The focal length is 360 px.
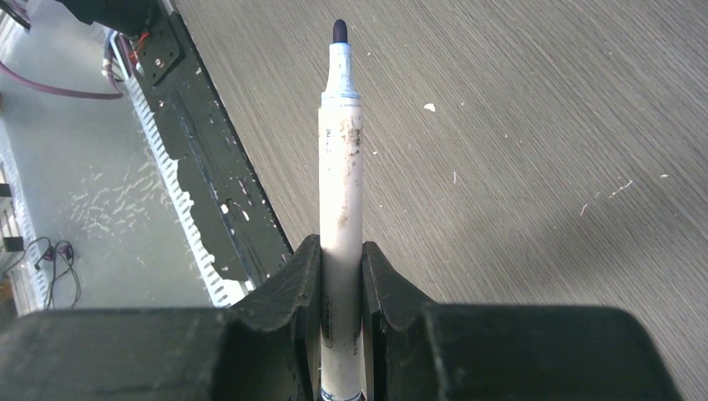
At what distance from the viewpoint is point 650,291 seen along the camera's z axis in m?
0.24

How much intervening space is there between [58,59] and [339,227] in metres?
0.74

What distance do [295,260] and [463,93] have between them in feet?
0.79

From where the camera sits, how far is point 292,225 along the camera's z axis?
37.7cm

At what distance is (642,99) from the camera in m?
0.24

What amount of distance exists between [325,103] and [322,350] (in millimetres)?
83

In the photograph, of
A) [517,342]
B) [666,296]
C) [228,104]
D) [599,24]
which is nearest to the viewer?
[517,342]

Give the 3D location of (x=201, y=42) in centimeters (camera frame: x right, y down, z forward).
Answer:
(-18.5, -20.4, 44.8)

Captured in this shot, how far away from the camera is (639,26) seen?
24.6 cm

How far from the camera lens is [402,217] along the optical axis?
32.2cm

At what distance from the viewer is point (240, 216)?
1.341 ft

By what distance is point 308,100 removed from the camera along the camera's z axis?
37.1cm

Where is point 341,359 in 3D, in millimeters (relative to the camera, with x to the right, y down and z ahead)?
(-3, 53, 123)

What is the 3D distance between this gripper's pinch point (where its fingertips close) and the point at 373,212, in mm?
187

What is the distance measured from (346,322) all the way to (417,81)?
0.25 meters

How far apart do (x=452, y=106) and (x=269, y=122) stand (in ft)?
0.65

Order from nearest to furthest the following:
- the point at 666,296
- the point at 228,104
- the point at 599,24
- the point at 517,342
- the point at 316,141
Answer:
the point at 517,342
the point at 666,296
the point at 599,24
the point at 316,141
the point at 228,104

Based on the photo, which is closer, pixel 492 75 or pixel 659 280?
pixel 659 280

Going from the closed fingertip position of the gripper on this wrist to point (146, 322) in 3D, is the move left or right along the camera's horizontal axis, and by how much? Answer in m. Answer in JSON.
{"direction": "left", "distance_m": 0.016}

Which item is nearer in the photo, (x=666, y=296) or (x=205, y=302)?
(x=666, y=296)

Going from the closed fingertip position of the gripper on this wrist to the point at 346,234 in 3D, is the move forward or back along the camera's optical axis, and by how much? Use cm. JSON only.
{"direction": "back", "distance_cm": 3.1}

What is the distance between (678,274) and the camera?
23.3cm

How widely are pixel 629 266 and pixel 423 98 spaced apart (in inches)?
7.82

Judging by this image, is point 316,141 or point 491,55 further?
point 316,141

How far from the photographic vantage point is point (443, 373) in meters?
0.03

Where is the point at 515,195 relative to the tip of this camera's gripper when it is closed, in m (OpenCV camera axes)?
(0.132, -0.025, 0.131)

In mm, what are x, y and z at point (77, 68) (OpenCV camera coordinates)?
(-442, -222, 579)
